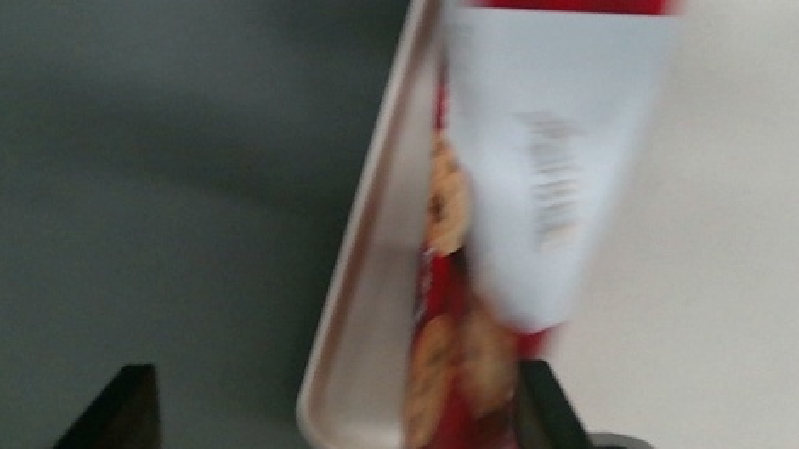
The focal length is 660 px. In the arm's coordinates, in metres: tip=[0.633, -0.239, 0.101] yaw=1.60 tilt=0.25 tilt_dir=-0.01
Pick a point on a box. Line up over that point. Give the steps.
Box: pixel (565, 135)
Going straight down, the gripper lands at: (349, 195)
Error right in the picture ≈ 0.050 m
Error up in the picture ≈ 0.064 m
Picture right, in the arm's axes = (cos(yaw), sin(yaw)) = (cos(1.60), sin(1.60)) = (-0.029, 1.000)
Picture up, in the arm's axes = (-sin(yaw), cos(yaw)) = (-1.000, -0.029)
Move = error right * picture right + error up * picture up = 0.050 * (-0.029, 1.000) + 0.064 * (-1.000, -0.029) = (-0.065, 0.048) m
Goal = tip + move = (0.633, -0.239) + (-0.065, 0.048) = (0.568, -0.191) m
Length of the move = sqrt((-0.065)^2 + 0.048^2) = 0.081 m
Lined up to begin with (within 0.02 m)? 0.081 >= 0.02, so no
